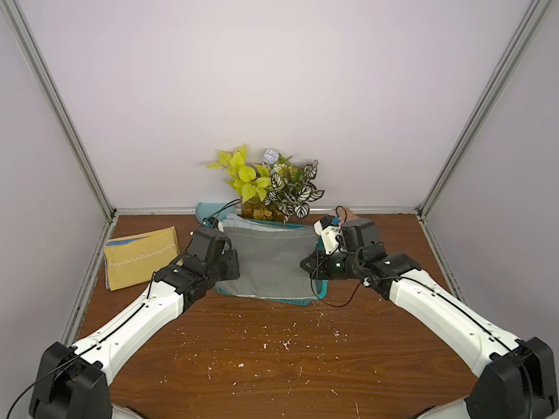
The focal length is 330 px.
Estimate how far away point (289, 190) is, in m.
0.952
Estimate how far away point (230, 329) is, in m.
0.938
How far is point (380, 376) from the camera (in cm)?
86.2
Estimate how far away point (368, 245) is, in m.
0.634
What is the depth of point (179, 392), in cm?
83.4
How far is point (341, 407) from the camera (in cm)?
81.1
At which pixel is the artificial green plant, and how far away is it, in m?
(277, 188), 0.942 m
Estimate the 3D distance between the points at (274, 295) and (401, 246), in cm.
56.3
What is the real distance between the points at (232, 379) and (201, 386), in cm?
8.1
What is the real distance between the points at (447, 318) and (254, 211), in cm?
69.0
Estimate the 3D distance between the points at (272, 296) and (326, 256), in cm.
17.6
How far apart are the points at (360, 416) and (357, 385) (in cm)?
7.3
